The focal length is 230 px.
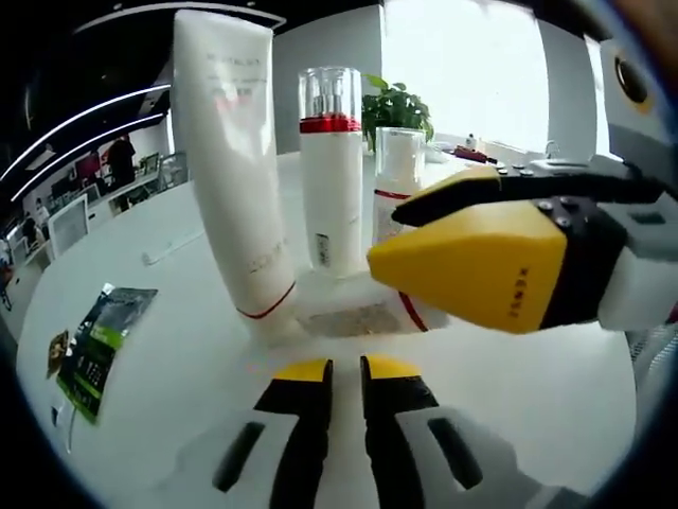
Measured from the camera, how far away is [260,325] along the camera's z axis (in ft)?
0.39

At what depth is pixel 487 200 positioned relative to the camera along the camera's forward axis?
7.0 cm

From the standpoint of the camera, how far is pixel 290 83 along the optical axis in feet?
7.30

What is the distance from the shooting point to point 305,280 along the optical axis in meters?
0.19

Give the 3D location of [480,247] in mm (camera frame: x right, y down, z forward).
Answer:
(26, -1, 36)

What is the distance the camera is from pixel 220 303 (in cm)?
16.3

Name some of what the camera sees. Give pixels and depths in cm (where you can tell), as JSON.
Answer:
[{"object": "small red-banded bottle", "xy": [360, 316]}, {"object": "small clear-capped bottle", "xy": [398, 176]}, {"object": "tall white tube", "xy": [235, 171], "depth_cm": 7.7}, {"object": "glossy green sachet", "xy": [90, 345]}, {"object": "white table", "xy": [159, 318], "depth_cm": 14.1}, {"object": "white pump bottle", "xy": [331, 176], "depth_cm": 14.7}]

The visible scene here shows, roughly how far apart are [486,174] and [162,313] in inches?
9.64

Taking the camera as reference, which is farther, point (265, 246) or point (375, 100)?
point (375, 100)

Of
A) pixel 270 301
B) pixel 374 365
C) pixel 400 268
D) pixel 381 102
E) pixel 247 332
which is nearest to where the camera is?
pixel 400 268

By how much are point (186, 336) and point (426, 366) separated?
169 millimetres

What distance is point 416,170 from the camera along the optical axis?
12.5 cm

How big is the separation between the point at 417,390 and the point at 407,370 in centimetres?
1.4

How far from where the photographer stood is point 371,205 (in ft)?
1.12

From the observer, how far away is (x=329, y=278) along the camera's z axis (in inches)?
7.50

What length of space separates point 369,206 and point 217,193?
27.8cm

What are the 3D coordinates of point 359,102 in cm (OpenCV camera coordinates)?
(1.3, -11.5, 14.0)

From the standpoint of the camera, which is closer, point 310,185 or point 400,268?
point 400,268
